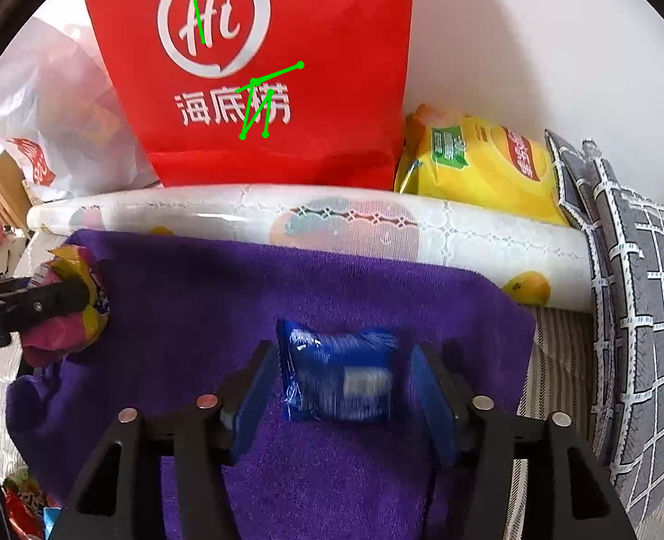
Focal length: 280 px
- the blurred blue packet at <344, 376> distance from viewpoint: 5.0 inches
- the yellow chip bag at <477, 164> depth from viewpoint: 6.9 inches
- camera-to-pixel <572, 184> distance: 6.6 inches
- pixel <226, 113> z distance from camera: 6.3 inches
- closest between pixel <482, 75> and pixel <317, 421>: Pixel <317, 421>
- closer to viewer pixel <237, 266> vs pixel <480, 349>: Pixel <480, 349>
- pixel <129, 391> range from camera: 5.4 inches
